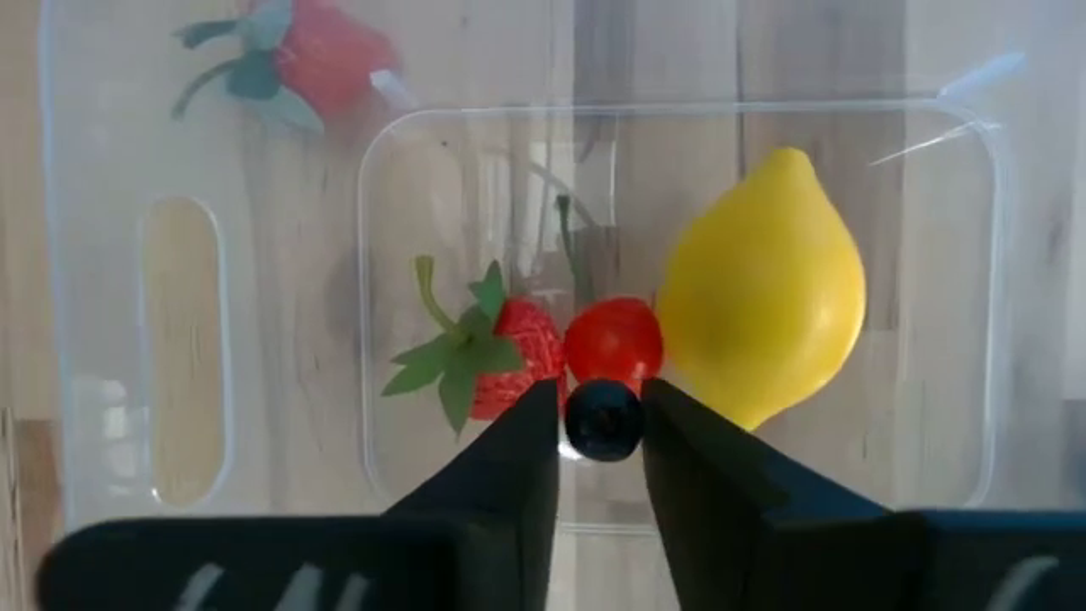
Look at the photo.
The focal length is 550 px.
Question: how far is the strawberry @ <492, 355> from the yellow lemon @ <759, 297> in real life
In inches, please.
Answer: About 2.6 in.

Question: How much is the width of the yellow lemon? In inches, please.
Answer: About 1.9 in.

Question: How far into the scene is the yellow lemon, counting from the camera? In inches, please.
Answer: About 4.7 in.

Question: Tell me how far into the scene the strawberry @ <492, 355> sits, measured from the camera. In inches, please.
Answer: About 5.5 in.

